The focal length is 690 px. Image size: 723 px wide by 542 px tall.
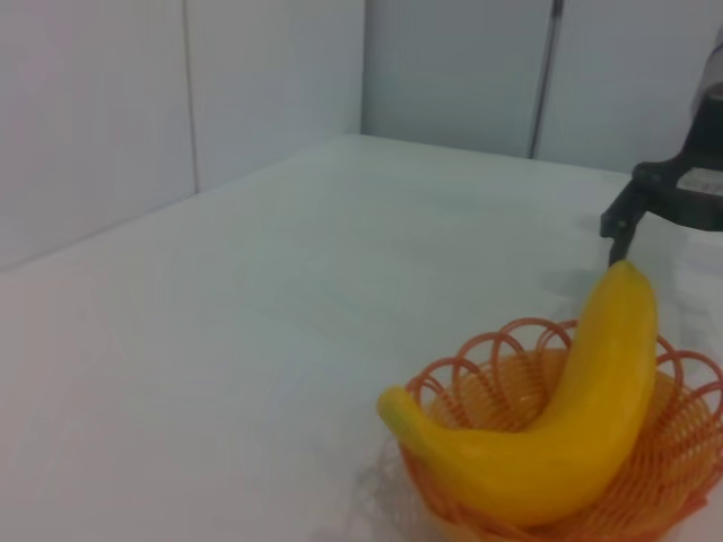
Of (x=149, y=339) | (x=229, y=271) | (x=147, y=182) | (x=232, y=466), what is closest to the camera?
(x=232, y=466)

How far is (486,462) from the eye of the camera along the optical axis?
0.843 feet

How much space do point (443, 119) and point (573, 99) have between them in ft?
0.548

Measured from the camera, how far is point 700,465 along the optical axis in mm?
290

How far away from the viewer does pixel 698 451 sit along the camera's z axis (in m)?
0.309

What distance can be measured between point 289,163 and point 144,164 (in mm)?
226

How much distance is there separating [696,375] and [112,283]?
384 millimetres

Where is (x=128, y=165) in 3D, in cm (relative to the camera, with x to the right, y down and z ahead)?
(-18.9, -9.1, 57.9)

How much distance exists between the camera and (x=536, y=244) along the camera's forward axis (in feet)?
1.932

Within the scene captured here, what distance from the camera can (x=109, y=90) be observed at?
54.2 cm

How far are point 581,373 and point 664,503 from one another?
66 mm

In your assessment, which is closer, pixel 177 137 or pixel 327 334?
pixel 327 334

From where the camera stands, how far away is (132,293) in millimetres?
478

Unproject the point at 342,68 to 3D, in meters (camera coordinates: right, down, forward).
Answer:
(-0.014, -0.264, 0.883)

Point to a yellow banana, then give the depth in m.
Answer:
(565,435), 0.281 m

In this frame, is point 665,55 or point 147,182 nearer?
point 147,182

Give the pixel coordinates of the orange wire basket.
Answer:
(677,479)

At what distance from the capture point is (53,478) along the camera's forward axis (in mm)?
310

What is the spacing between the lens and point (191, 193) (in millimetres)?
665
